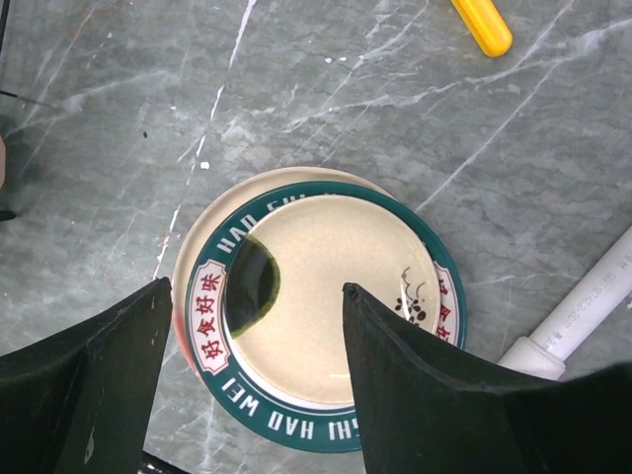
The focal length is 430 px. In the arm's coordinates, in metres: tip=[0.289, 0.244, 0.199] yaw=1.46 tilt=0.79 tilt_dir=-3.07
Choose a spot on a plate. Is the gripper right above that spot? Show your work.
Plate: at (313, 425)
Where the gripper would land: (304, 238)
Error right in the image ≈ 0.009 m
Error up in the image ≈ -0.142 m
Image right, in the arm's axes = (cos(yaw), sin(yaw)) = (cos(1.46), sin(1.46)) = (0.111, 0.994)
Image up, in the arm's axes = (-sin(yaw), cos(yaw)) = (-0.994, 0.111)
Move = error right · image right + error up · image up = 0.009 · (0.111, 0.994) + (-0.142) · (-0.994, 0.111) = (0.142, -0.007) m
Target = tip + move = (0.289, 0.244) + (0.142, -0.007) = (0.431, 0.237) m
Distance to move = √(0.142² + (-0.007)²) = 0.142 m
Lined up (within 0.02 m)? 0.142 ≥ 0.02, so no
